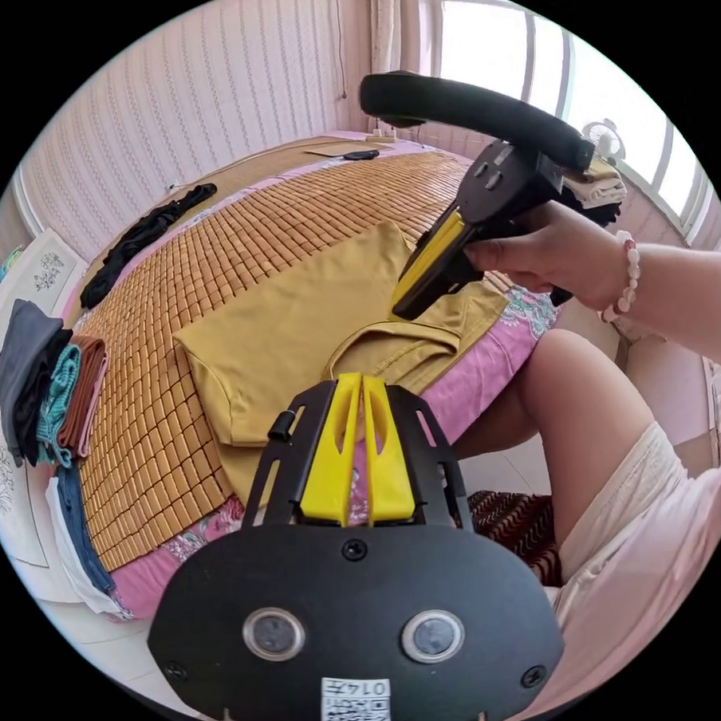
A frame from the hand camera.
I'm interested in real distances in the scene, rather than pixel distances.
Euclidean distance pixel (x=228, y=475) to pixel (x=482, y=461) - 0.909 metres.
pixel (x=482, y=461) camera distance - 0.788 metres.
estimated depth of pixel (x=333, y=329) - 0.369 metres.
